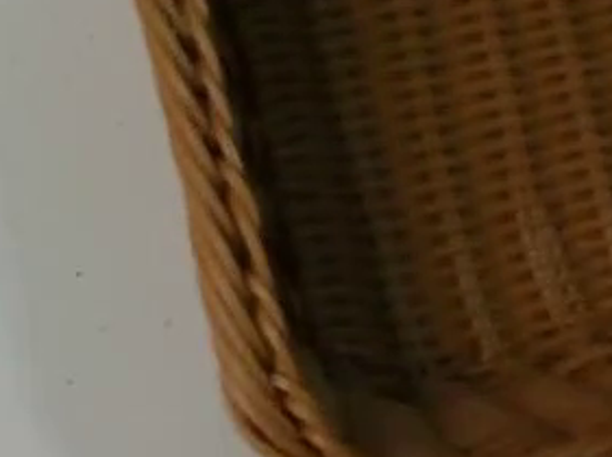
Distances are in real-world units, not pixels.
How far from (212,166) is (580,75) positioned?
13.6cm

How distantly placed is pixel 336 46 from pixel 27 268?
0.099 metres

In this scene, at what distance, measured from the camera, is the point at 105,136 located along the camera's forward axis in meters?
0.339

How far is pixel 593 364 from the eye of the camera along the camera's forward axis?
0.346m

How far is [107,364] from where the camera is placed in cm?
32.4

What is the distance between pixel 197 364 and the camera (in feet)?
1.082

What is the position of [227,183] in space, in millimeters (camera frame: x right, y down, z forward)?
(-16, -9, 278)

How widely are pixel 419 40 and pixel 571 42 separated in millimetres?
45

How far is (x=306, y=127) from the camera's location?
1.137ft

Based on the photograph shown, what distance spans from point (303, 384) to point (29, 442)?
8.4cm

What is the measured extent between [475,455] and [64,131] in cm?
13.3

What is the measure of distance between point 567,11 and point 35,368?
0.175 metres

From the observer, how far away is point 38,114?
0.336m

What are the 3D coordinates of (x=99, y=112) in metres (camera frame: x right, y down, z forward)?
(-0.052, -0.030, 0.340)

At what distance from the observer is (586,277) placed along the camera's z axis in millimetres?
358

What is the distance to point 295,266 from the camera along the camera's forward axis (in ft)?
1.111

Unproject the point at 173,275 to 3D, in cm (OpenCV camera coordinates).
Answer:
(-3.3, 1.2, 33.4)

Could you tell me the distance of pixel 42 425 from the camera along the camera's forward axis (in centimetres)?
31.7
